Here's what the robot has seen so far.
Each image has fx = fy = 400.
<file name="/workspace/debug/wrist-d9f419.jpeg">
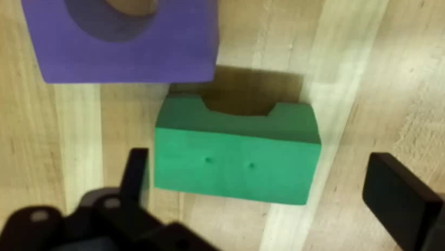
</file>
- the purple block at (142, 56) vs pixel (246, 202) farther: pixel (246, 202)
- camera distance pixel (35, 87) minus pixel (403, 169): 7 centimeters
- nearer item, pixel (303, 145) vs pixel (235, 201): pixel (303, 145)
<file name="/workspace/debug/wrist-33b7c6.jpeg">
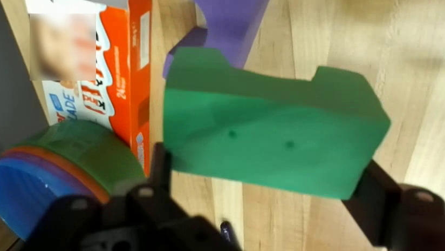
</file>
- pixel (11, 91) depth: 212 centimeters
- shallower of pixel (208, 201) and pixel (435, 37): pixel (435, 37)
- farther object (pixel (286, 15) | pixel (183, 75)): pixel (286, 15)
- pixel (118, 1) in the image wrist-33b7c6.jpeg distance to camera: 23 centimeters
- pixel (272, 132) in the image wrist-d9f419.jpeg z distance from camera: 18 centimeters
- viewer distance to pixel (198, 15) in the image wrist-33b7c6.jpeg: 24 centimeters
